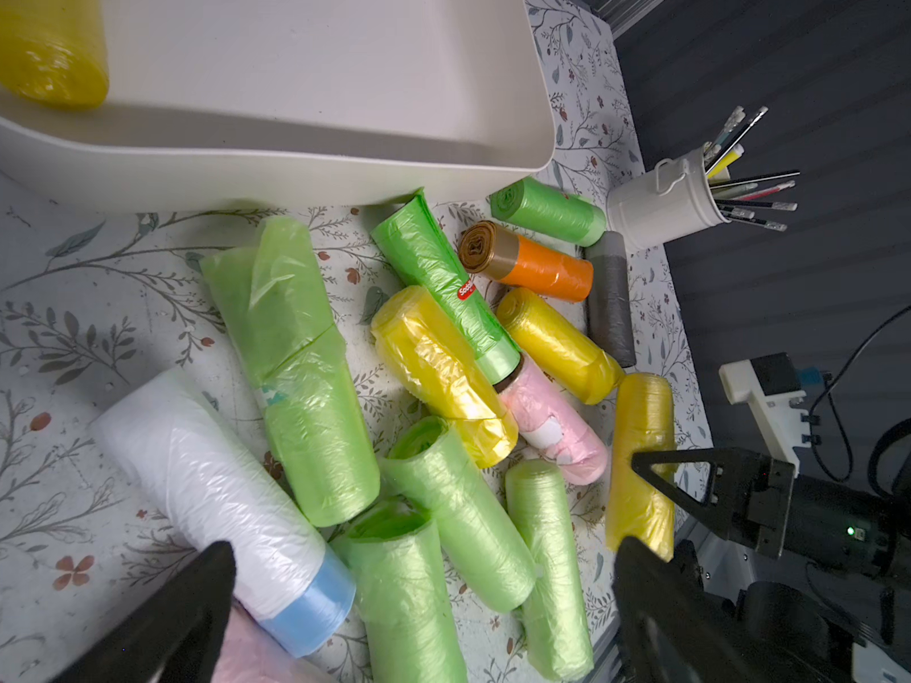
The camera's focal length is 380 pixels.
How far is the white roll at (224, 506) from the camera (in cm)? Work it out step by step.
Real span ≈ 14.4 cm
Opposite edges: (129, 394), (332, 634)
Apparent span = √((332 - 129)² + (634 - 394)²) = 314 px
Distance from the camera = focal length · real span / apparent span = 380 · 14.4 / 314 = 17.4 cm
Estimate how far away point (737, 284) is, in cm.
59.0
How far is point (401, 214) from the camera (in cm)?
26.3
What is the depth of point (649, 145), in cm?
64.4
